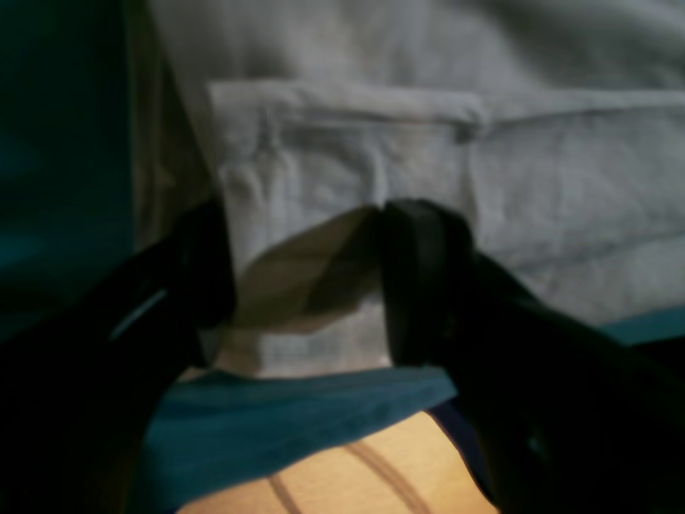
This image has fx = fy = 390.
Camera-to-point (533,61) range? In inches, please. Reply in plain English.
I'd say 5 in.

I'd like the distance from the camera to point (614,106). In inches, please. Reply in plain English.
6 in, roughly.

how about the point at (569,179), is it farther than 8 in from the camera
nope

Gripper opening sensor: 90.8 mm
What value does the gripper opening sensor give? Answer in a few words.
90.8 mm

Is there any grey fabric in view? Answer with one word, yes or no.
Yes

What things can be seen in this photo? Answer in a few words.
Grey fabric, teal fabric, dark gripper fingers, tan surface

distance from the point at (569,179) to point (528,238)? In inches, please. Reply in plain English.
The distance is about 1 in.

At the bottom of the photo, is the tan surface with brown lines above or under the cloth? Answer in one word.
Under

